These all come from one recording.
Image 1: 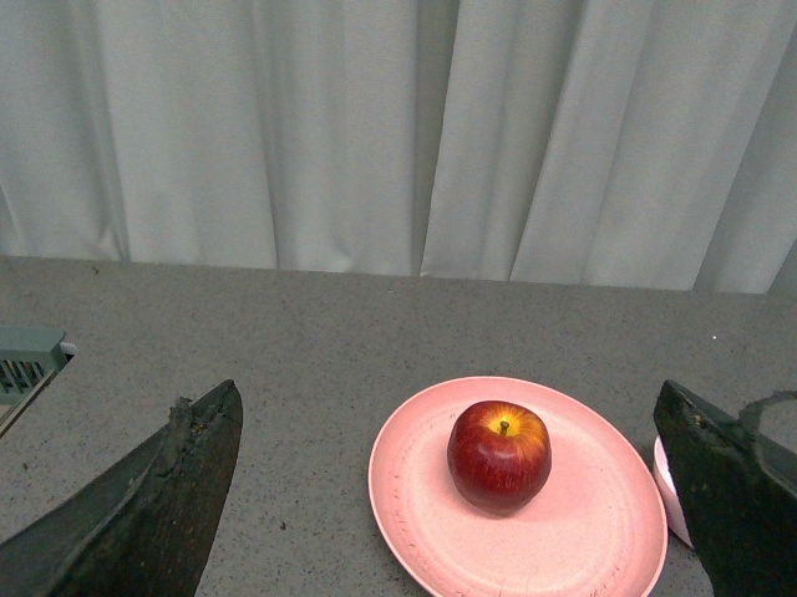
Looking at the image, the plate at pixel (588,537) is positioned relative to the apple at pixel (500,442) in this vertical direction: down.
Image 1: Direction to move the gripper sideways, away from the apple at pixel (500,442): left.
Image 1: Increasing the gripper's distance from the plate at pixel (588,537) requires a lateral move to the left.
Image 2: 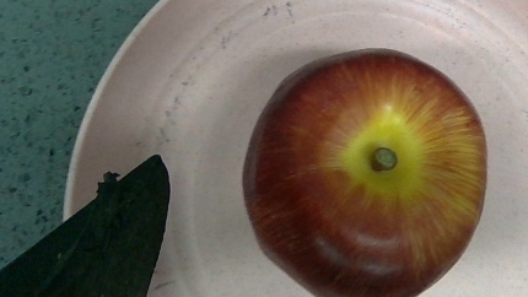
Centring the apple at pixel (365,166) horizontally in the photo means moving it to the left.
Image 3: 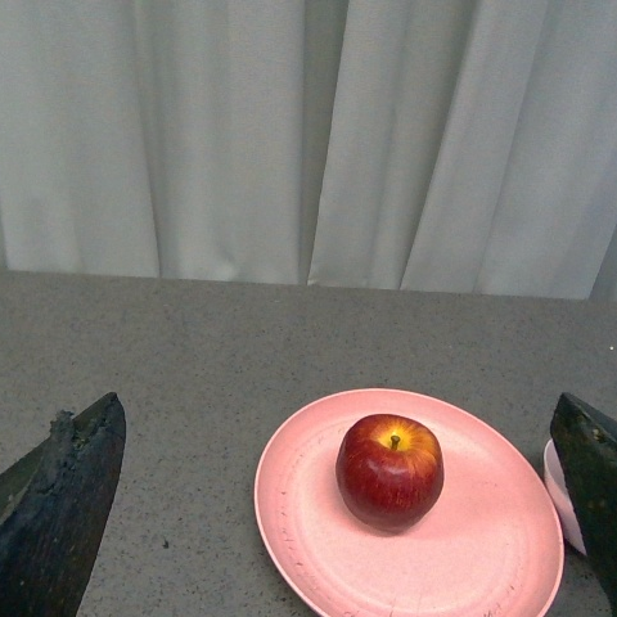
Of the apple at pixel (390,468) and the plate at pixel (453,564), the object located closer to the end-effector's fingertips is the apple.
